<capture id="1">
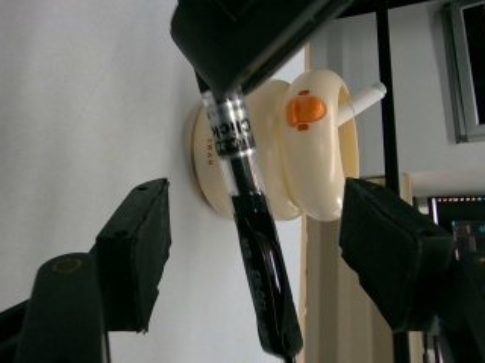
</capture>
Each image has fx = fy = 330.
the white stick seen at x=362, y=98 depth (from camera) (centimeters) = 23.7
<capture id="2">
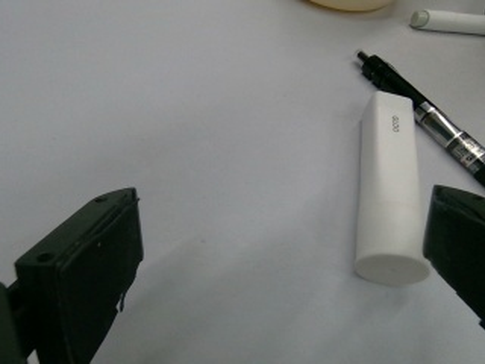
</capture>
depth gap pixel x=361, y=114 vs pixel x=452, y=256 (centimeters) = 9.5
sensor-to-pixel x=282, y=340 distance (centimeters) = 11.0
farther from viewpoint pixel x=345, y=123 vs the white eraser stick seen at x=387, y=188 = pixel x=345, y=123
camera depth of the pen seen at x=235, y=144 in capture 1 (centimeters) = 9.3
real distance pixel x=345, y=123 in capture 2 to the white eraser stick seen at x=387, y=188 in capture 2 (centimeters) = 5.8
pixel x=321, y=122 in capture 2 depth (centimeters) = 17.1
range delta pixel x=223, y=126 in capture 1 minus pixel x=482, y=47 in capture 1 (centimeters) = -127.1
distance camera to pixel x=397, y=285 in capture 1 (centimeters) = 7.2
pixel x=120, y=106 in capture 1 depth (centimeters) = 17.4
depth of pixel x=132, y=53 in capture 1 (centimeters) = 18.6
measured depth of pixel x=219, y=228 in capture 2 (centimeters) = 13.2
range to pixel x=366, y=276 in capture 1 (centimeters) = 8.5
